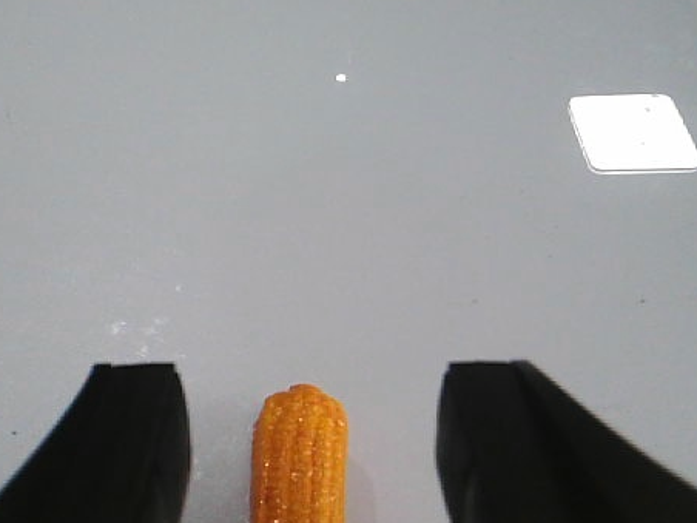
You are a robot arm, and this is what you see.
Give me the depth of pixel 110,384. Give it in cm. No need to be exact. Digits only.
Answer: 11
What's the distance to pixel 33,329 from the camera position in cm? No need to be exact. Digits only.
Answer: 44
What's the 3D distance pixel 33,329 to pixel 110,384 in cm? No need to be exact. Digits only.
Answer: 37
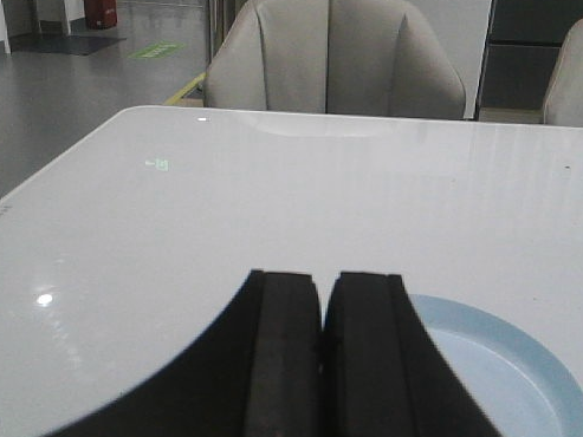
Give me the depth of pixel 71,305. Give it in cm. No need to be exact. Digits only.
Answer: 45
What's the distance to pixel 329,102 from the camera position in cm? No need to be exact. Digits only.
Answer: 119
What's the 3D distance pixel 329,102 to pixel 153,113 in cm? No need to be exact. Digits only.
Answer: 43
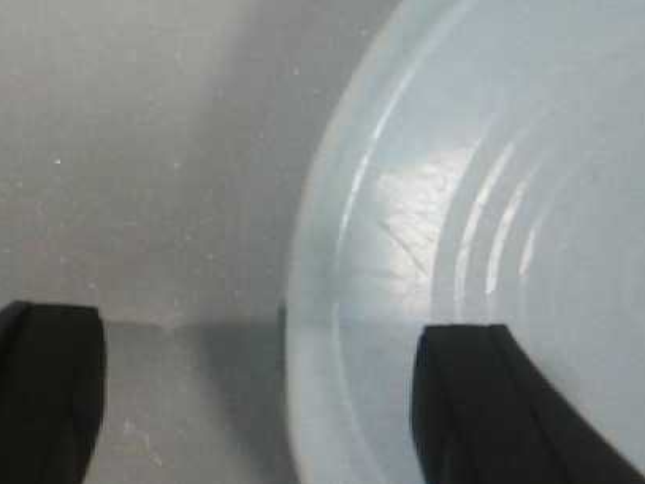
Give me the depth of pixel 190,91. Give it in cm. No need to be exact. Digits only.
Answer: 14
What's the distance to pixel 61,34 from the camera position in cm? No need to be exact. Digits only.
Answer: 13
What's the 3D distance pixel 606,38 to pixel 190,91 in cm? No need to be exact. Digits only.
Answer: 8
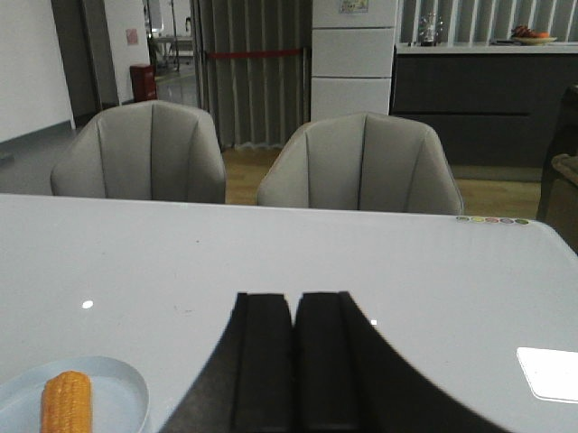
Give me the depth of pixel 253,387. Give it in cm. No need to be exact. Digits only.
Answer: 8
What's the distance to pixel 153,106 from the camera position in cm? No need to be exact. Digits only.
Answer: 133
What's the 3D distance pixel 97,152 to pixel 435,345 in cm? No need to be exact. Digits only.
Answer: 108
